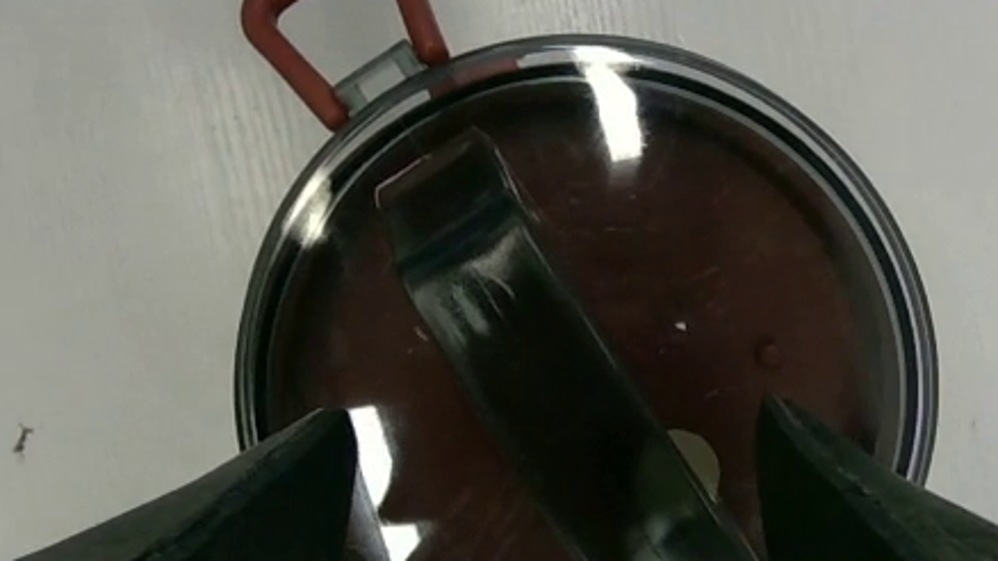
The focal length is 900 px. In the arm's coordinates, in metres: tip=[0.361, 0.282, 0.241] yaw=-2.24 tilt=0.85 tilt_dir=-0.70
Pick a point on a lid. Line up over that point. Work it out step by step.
Lid: pixel (552, 270)
Where the gripper would land: (554, 421)
Gap right in the picture ≈ -0.001 m
Gap up in the picture ≈ 0.025 m
Picture right, in the arm's axes = (cos(yaw), sin(yaw)) = (cos(-2.24), sin(-2.24)) = (-0.620, -0.784)
Picture up, in the arm's axes = (-sin(yaw), cos(yaw)) = (0.784, -0.620)
Move = gap right * picture right + gap up * picture up = -0.001 * (-0.620, -0.784) + 0.025 * (0.784, -0.620) = (0.020, -0.015) m
New position = tip + move = (0.361, 0.282) + (0.020, -0.015) = (0.381, 0.267) m
Distance to move = sqrt(0.020^2 + (-0.015)^2) = 0.025 m
Lined up already (within 0.02 m)? 0.025 >= 0.02, so no
